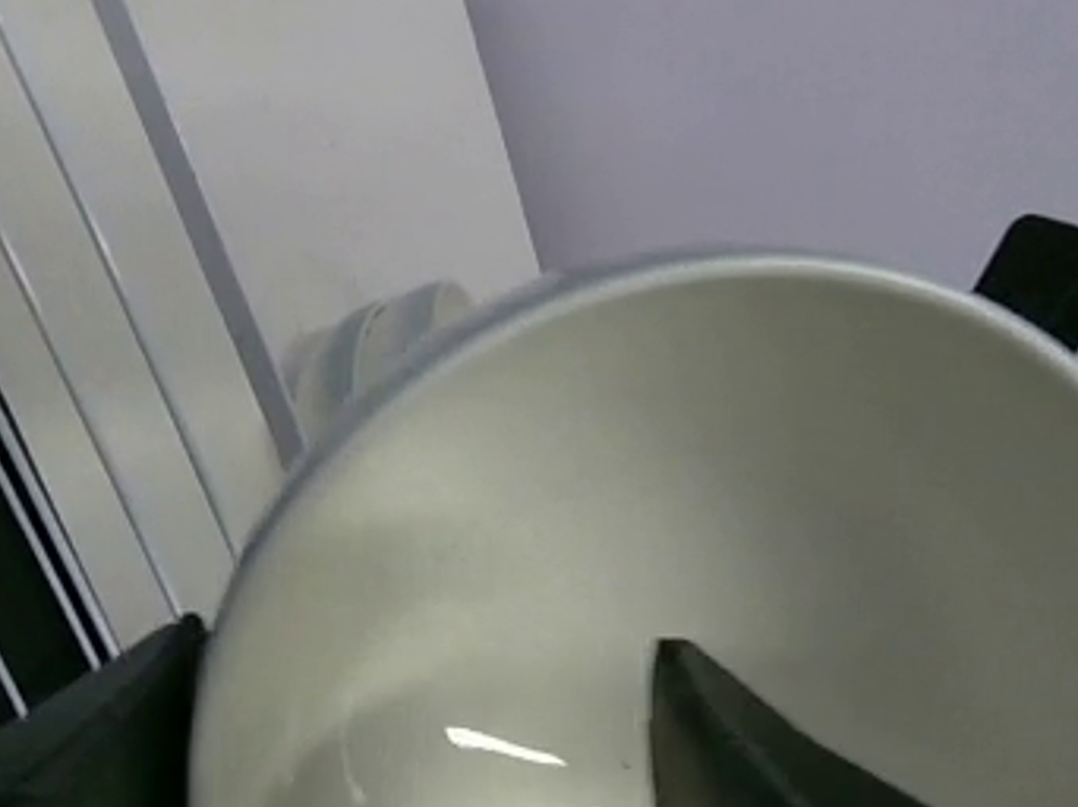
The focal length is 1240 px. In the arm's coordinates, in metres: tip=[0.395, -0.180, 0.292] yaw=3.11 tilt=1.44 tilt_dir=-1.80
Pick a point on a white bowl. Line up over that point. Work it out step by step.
White bowl: pixel (821, 471)
Going straight down, the gripper lands at: (428, 658)
Offset right in the image ~ 0.009 m
Offset up in the image ~ 0.017 m
Image right, in the arm's axes = (cos(yaw), sin(yaw)) = (cos(3.11), sin(3.11)) = (-1.000, 0.032)
Image up, in the arm's axes = (-sin(yaw), cos(yaw)) = (-0.032, -1.000)
Move = offset right * image right + offset up * image up = 0.009 * (-1.000, 0.032) + 0.017 * (-0.032, -1.000) = (-0.010, -0.017) m
Target = tip + move = (0.395, -0.180) + (-0.010, -0.017) = (0.385, -0.197) m
Distance to move = sqrt((-0.010)**2 + (-0.017)**2) = 0.01972 m
Already lined up (within 0.02 m)? 0.01972 < 0.02, so yes
